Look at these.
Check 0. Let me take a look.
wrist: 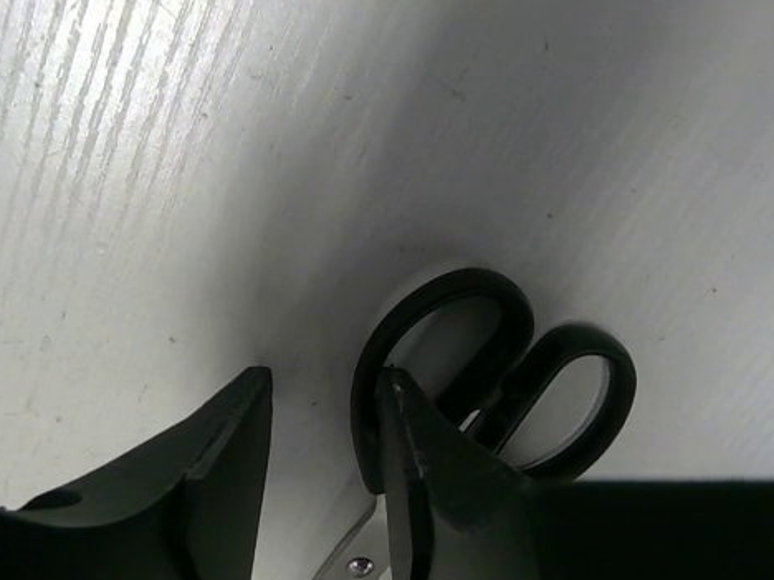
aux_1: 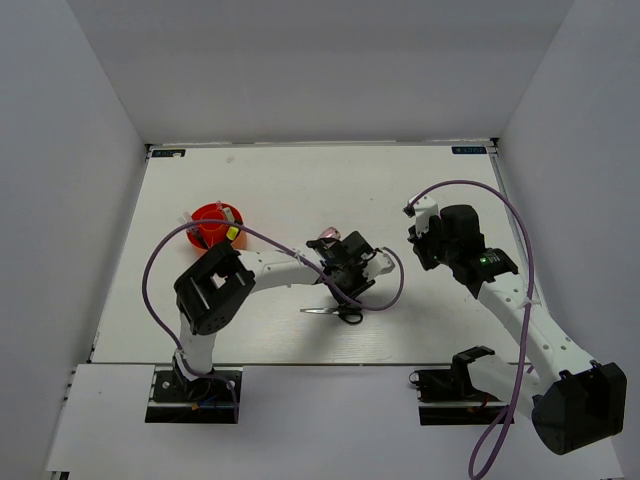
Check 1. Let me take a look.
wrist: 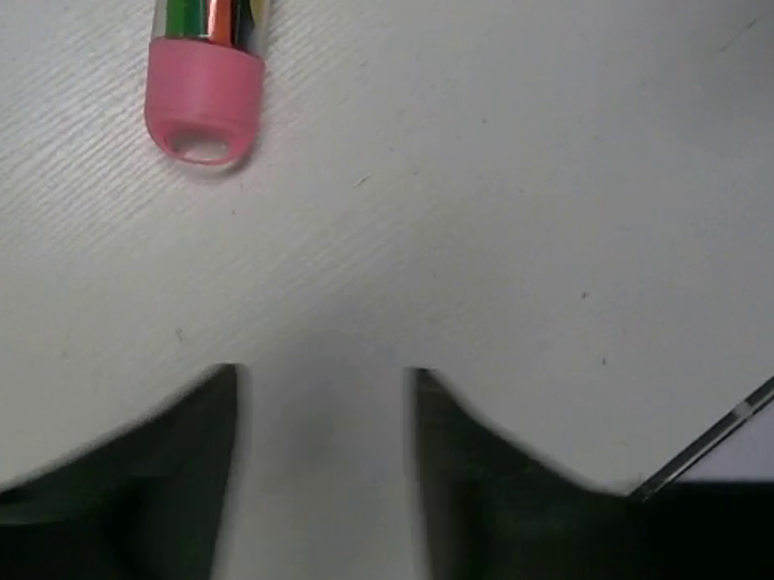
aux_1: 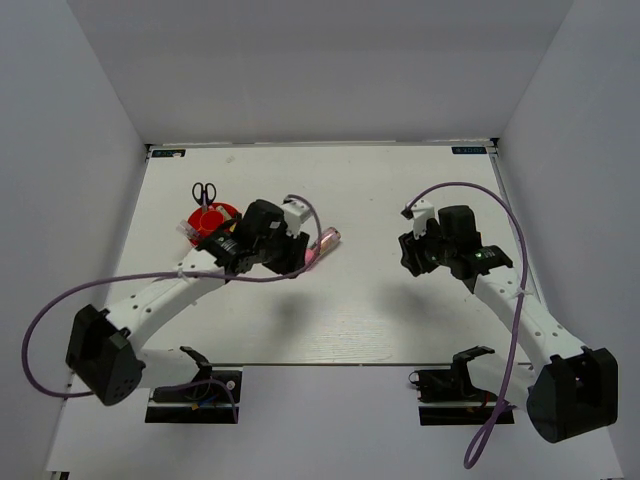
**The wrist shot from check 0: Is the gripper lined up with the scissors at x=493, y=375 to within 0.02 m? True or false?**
false

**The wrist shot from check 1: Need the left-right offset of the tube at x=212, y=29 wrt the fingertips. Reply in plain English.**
I'd say 0.043 m left.

